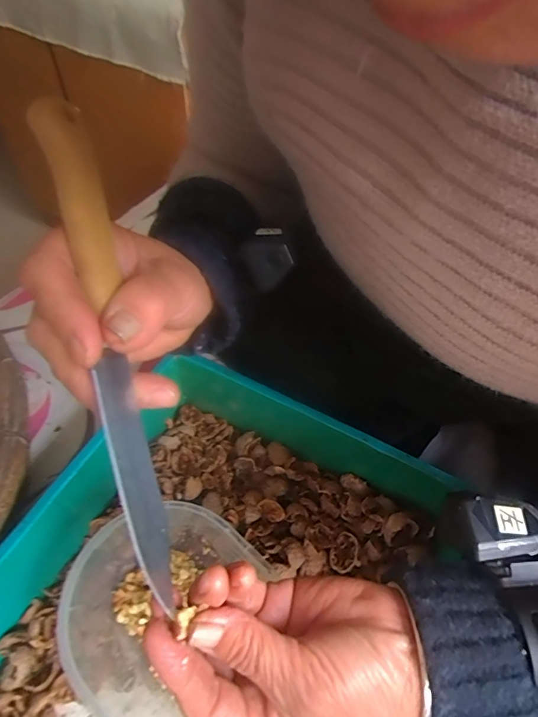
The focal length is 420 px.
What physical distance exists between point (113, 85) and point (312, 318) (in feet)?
3.912

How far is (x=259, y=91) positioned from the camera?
0.219 m

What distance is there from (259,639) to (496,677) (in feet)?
0.337

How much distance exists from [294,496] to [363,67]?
327 millimetres

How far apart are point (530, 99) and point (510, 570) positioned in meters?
0.209

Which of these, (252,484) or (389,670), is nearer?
(389,670)

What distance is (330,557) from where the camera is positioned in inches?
14.08

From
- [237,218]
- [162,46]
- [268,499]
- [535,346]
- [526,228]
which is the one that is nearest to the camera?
[526,228]

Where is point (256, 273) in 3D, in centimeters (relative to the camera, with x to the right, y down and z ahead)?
(-0.8, -5.3, 26.3)

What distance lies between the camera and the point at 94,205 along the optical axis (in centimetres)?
17.1

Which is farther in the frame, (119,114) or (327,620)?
(119,114)

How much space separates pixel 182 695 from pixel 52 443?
304mm

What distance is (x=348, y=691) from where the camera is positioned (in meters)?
0.169

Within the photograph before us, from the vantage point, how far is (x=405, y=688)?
17.6cm

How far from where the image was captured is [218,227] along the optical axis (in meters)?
0.283

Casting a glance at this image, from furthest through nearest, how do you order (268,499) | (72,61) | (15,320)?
1. (72,61)
2. (15,320)
3. (268,499)

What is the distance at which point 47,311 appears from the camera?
0.156 metres

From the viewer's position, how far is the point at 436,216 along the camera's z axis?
179 millimetres

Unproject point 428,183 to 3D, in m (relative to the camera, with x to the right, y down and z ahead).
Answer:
(0.067, -0.074, 0.177)

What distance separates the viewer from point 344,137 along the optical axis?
0.201m

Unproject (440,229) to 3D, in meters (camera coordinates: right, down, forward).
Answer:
(0.073, -0.055, 0.180)

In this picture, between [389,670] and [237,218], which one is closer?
[389,670]

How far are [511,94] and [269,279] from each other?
0.151 meters
